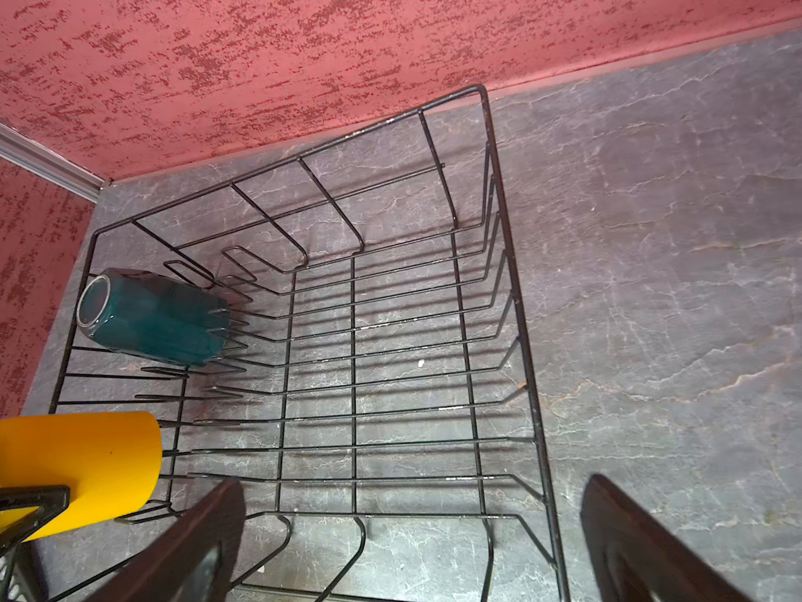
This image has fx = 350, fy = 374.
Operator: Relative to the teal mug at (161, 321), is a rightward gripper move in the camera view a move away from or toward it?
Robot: Away from.
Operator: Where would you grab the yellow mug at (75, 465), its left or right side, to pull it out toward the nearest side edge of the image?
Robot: Left.
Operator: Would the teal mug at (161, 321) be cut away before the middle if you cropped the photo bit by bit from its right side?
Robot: No.
